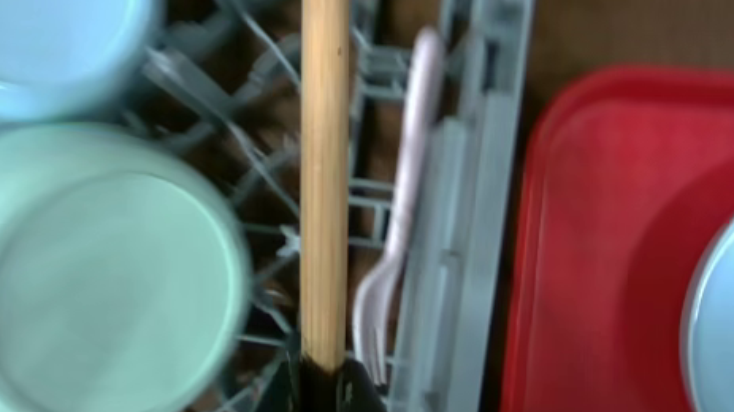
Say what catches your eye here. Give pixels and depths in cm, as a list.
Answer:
- white fork (403, 221): 21.8 cm

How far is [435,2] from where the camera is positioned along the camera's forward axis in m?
0.256

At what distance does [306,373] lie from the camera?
8.6 cm

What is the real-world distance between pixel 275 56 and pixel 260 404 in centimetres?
18.2

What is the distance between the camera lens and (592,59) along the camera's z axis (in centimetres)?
26.3

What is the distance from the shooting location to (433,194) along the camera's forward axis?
0.678 ft

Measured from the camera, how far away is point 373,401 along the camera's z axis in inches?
2.97

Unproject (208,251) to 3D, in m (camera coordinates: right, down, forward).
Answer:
(-0.055, 0.016, 0.175)

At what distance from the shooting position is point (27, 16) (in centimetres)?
16.3

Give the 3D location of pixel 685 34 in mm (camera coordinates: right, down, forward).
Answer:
(156, -85, 265)

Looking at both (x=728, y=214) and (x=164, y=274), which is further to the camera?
(x=728, y=214)

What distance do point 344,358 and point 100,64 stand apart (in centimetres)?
14.9

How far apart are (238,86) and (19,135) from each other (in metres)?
0.109

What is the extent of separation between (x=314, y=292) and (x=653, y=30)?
0.834ft

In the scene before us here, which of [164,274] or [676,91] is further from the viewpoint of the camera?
[676,91]

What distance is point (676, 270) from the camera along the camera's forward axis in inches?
10.12

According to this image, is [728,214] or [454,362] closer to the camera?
[454,362]

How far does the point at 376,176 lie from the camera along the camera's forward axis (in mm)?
250
